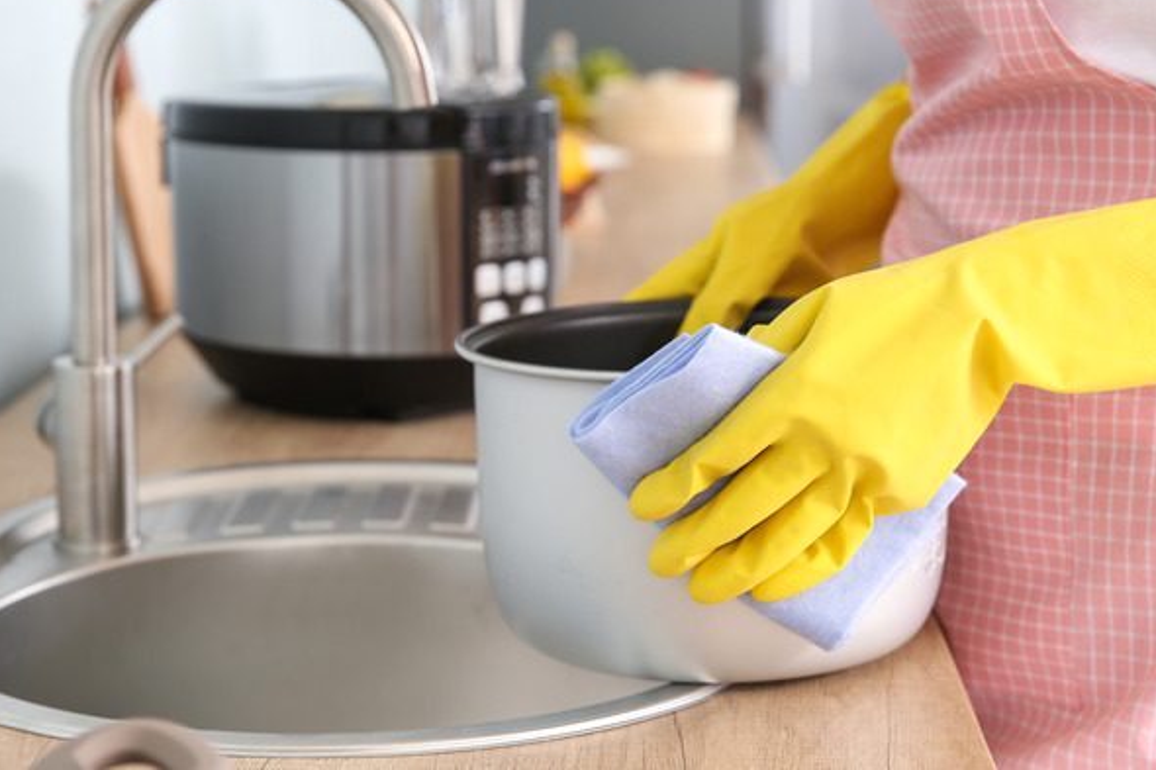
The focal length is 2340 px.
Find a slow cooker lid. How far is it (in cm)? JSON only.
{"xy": [369, 126], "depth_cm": 147.4}
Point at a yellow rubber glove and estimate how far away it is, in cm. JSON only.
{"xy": [794, 226], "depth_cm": 131.5}
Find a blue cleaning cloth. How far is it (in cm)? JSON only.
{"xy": [686, 416], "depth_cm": 103.1}
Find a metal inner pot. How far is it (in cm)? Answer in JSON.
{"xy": [594, 524], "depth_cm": 108.2}
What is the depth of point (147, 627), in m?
1.343
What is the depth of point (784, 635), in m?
1.079
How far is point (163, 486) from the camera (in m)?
1.427
